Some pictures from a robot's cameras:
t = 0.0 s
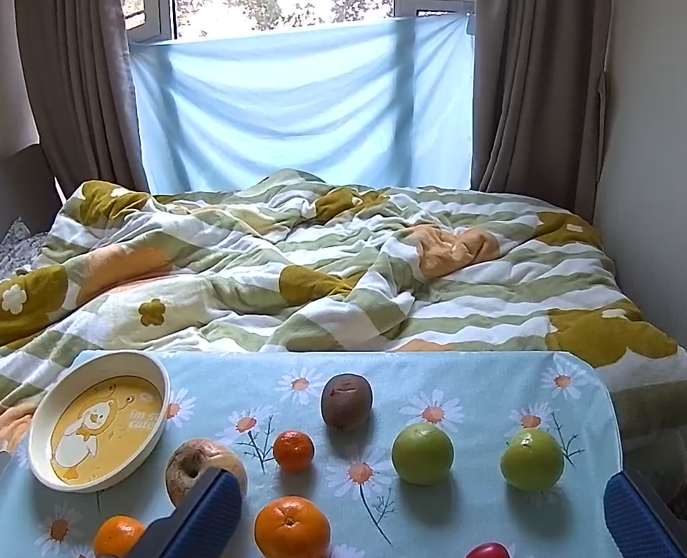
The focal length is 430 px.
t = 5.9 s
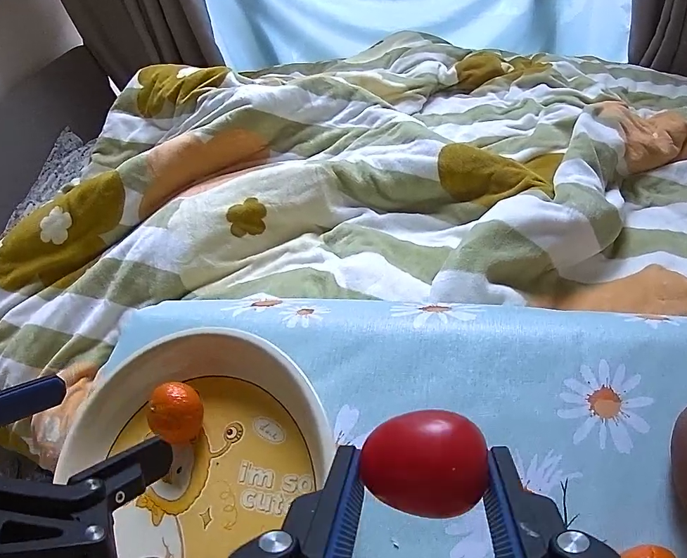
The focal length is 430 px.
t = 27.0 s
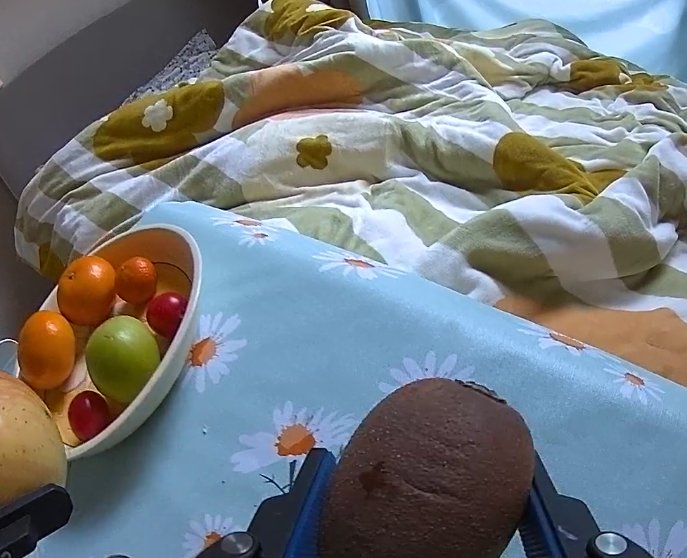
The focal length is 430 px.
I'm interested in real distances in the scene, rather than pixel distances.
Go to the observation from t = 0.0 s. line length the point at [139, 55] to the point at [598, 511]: 1.94 meters.
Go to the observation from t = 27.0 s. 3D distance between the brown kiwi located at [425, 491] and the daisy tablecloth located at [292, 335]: 0.19 meters.
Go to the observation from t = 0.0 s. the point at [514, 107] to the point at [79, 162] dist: 1.62 meters.
